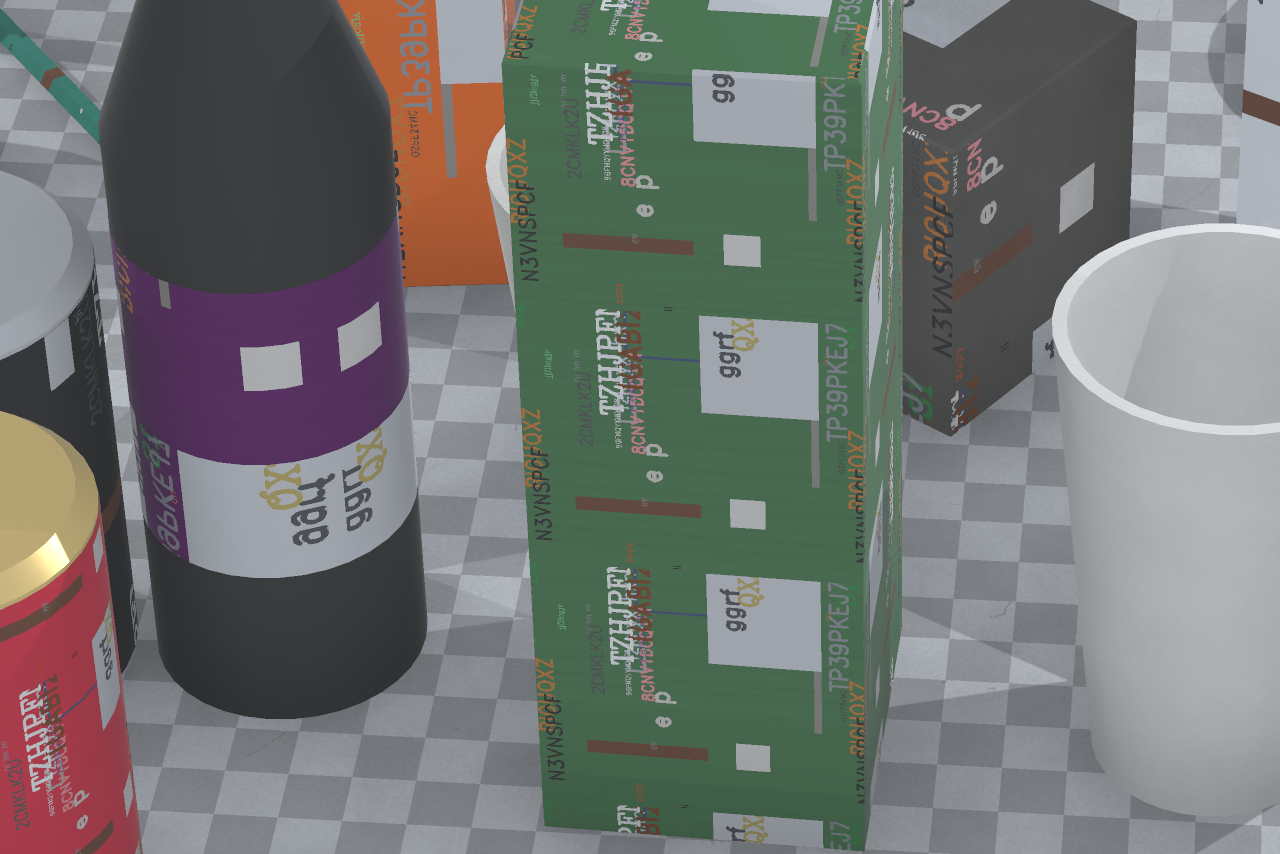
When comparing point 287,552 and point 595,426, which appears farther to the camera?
point 287,552

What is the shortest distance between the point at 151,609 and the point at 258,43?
0.174 m

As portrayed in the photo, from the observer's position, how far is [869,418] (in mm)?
1008

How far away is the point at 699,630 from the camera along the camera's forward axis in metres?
1.034

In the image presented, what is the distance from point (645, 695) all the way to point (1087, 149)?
0.656ft

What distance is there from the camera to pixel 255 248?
1.027 metres

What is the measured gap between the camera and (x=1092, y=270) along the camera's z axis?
103.9 cm

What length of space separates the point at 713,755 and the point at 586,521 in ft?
0.214

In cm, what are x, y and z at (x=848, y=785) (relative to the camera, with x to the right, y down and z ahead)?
(4.3, 7.4, 105.4)

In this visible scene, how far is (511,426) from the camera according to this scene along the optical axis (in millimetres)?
1184

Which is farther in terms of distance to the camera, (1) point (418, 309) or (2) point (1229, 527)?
(1) point (418, 309)

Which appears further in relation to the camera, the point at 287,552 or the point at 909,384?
the point at 909,384

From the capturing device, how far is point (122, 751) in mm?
1008

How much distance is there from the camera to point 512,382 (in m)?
1.197

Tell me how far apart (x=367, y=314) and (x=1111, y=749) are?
0.182 meters

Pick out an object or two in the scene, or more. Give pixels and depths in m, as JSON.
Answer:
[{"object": "box", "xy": [710, 407], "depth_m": 0.998}]

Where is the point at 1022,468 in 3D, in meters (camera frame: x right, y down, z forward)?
(0.088, 0.010, 1.166)

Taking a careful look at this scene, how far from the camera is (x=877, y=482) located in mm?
1036
